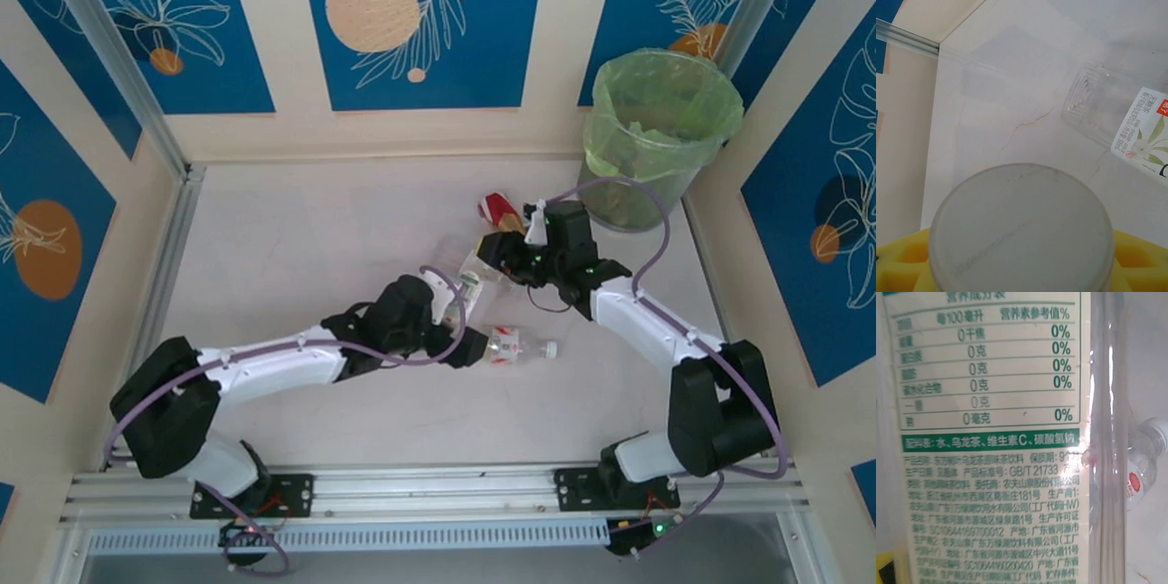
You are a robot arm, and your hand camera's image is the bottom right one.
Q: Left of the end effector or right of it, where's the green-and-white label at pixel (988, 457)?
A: From what I can see, left.
